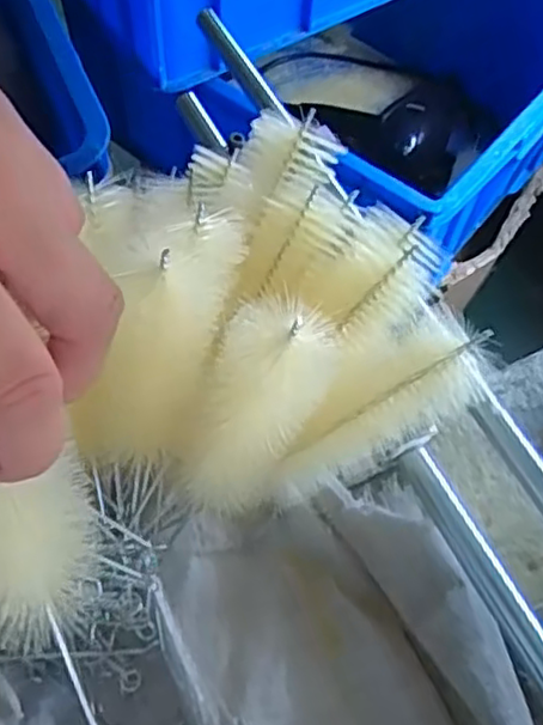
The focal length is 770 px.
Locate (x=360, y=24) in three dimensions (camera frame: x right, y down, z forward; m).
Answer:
(0.133, -0.503, 1.100)

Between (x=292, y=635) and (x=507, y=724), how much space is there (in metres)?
0.11

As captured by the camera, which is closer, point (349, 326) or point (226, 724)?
point (349, 326)

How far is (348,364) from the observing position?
350 mm

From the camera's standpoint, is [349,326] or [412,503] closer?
[349,326]

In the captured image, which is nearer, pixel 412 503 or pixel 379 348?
pixel 379 348

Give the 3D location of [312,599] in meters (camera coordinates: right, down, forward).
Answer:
(0.021, 0.129, 0.451)

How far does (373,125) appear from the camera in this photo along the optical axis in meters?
1.01

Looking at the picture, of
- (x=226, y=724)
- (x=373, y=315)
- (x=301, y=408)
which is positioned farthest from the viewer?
(x=226, y=724)

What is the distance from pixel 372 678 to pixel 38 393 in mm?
351

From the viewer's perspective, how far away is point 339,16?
800 millimetres

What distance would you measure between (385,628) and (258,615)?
0.07m

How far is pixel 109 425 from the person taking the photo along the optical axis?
311 mm

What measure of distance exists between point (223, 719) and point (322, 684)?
2.18 inches

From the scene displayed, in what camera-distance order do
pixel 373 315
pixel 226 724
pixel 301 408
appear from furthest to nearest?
pixel 226 724
pixel 373 315
pixel 301 408

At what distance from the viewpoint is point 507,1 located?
104.9 centimetres

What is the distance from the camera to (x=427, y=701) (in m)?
0.43

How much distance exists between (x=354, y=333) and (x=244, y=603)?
0.637 feet

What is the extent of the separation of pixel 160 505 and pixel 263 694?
0.401 ft

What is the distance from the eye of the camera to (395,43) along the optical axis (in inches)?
44.17

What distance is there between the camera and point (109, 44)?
81.0 centimetres

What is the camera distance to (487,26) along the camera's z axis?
3.561 feet

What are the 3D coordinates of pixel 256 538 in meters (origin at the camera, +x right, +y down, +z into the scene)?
(-0.010, 0.100, 0.463)
